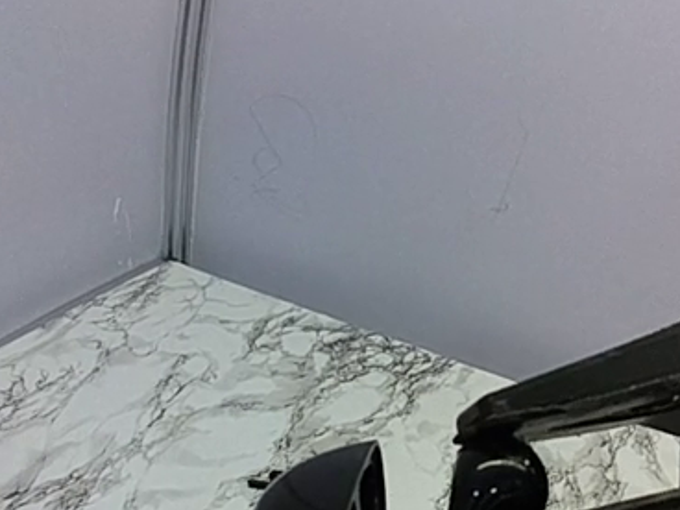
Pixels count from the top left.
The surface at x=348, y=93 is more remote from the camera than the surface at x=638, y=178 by 0.13 m.
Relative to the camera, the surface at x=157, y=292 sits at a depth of 0.77 m.
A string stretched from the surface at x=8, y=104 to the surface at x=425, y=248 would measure 0.51 m.
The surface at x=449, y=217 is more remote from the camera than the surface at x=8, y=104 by 0.13 m.
